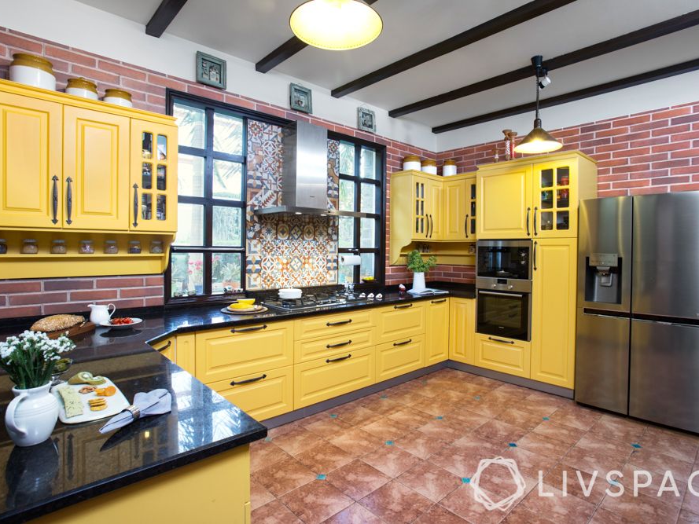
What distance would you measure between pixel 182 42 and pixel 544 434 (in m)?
3.81

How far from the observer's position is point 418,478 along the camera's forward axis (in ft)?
7.19

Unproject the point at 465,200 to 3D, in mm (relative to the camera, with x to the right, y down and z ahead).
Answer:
(1275, -676, 4249)

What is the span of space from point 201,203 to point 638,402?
3.65 m

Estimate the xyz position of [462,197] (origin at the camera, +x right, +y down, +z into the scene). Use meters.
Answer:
(1.25, -0.71, 4.27)

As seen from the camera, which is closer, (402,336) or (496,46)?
(496,46)

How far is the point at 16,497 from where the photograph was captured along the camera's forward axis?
74 cm

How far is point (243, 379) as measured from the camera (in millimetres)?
2585

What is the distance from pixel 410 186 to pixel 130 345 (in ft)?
10.1

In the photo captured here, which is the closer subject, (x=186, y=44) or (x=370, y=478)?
(x=370, y=478)

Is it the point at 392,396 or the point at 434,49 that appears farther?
the point at 392,396

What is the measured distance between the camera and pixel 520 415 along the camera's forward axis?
9.87ft

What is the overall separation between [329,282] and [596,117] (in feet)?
9.77

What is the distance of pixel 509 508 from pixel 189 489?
5.56 ft

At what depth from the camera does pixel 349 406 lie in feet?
10.5

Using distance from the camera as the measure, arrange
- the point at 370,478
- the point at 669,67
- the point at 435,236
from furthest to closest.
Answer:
1. the point at 435,236
2. the point at 669,67
3. the point at 370,478

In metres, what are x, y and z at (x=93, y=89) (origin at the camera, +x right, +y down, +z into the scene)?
(-1.45, -0.98, 2.24)

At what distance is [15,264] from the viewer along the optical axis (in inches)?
87.0

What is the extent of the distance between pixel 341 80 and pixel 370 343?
237 cm

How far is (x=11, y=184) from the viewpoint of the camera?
196 cm

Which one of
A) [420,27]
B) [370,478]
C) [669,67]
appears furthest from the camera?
[669,67]

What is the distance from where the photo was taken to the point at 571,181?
3297 millimetres

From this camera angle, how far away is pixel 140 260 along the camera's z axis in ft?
8.68
